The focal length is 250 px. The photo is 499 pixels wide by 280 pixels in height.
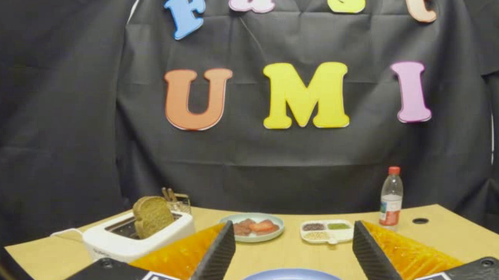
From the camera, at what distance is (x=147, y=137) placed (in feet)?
3.35

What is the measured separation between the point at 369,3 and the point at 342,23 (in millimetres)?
196

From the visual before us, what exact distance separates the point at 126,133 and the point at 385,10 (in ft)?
4.41

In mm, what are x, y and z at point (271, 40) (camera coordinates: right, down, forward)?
(79, -484, 972)

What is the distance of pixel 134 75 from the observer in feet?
3.33

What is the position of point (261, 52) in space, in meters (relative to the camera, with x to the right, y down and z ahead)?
(0.039, -0.419, 0.982)

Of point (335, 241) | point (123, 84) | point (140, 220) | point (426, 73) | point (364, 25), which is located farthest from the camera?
point (123, 84)

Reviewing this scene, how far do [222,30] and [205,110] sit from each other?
0.42 metres

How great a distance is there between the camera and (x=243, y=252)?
569mm

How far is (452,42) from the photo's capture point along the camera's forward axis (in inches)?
29.45

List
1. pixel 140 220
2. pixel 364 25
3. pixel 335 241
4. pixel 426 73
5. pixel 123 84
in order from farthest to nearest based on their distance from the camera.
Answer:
pixel 123 84, pixel 364 25, pixel 426 73, pixel 335 241, pixel 140 220

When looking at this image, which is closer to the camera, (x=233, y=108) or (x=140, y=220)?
(x=140, y=220)

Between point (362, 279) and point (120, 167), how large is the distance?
3.397 ft

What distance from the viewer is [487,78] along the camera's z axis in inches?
26.50

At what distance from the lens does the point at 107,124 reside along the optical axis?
952mm

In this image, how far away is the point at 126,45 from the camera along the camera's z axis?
1.00 m

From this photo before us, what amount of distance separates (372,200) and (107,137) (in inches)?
45.41

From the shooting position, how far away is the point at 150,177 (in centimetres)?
105.3

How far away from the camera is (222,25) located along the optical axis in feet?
3.33

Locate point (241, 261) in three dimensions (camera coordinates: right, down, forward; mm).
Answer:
(-34, 328, 518)

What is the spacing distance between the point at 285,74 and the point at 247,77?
0.517 feet

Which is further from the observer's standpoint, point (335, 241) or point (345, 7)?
point (345, 7)

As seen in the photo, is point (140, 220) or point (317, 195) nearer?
point (140, 220)
